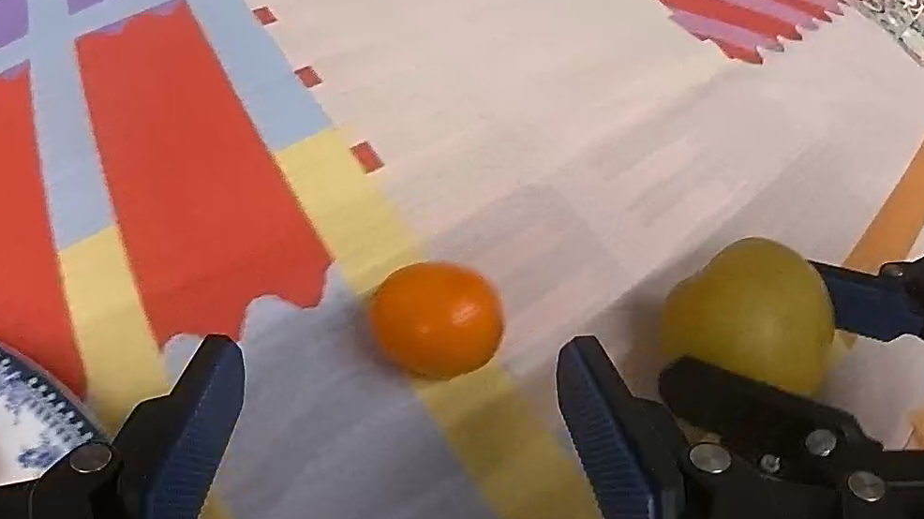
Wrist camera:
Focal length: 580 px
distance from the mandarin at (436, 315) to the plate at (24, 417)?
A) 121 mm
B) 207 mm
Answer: A
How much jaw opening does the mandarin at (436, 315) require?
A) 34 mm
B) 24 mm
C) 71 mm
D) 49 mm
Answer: A
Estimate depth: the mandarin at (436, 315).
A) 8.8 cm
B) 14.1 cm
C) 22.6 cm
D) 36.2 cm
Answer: B
